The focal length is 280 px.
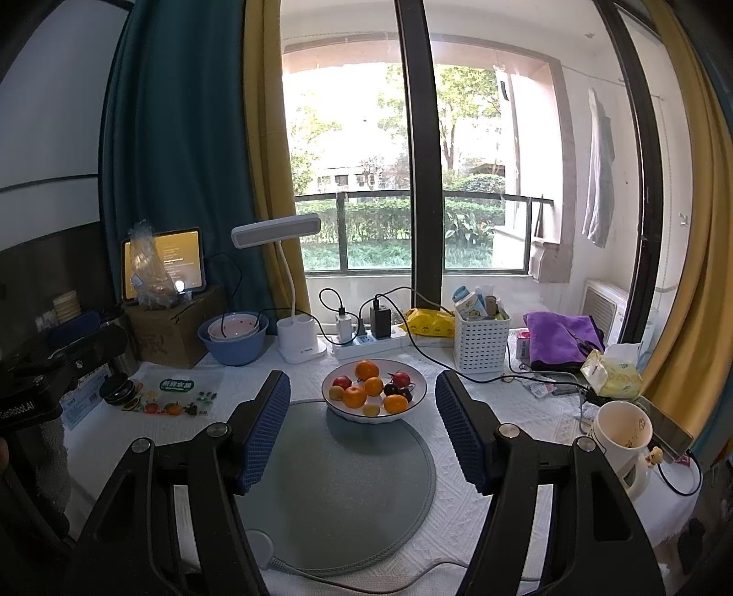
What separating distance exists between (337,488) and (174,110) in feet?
2.89

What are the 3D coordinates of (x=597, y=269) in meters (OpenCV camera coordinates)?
(1.988, -0.257, 1.757)

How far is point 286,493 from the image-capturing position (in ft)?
0.93

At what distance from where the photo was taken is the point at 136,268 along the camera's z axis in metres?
0.53

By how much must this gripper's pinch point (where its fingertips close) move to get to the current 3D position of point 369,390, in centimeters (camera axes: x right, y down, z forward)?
(1.1, 11.6, 32.6)

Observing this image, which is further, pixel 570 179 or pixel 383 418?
pixel 570 179

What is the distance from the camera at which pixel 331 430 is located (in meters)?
0.40

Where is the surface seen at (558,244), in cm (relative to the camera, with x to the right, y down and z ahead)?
(153.4, -43.2, 179.0)

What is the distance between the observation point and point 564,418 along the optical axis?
1.118 feet

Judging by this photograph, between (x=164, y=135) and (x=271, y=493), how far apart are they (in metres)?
0.82

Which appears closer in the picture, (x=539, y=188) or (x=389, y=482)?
(x=389, y=482)

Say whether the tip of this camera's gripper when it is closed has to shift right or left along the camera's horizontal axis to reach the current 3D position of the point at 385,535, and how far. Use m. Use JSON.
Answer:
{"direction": "right", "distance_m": 0.025}

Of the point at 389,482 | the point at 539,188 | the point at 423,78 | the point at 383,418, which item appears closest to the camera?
the point at 389,482

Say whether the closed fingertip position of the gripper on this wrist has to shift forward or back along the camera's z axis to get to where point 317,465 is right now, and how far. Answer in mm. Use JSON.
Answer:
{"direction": "forward", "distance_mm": 203}

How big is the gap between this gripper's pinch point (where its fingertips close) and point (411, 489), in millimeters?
260

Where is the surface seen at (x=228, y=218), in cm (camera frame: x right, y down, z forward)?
(-33.2, -20.1, 62.7)

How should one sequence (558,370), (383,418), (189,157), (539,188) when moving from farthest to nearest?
1. (539,188)
2. (189,157)
3. (558,370)
4. (383,418)

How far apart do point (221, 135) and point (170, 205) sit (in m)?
0.24

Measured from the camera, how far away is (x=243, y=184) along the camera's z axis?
1.741ft

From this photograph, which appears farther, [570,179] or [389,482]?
[570,179]

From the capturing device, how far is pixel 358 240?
2.07 meters

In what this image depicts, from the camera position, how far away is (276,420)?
0.342ft

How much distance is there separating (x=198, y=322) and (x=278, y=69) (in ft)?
1.93

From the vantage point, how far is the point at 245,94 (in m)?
0.43

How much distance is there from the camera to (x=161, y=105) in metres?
0.47

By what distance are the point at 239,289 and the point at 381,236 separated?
1485mm

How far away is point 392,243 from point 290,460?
1867mm
